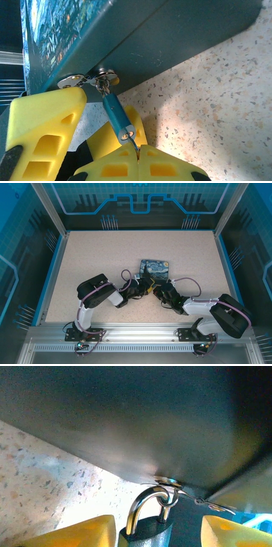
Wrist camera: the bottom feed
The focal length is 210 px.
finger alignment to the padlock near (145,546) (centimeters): left: 0.5, down: 0.0
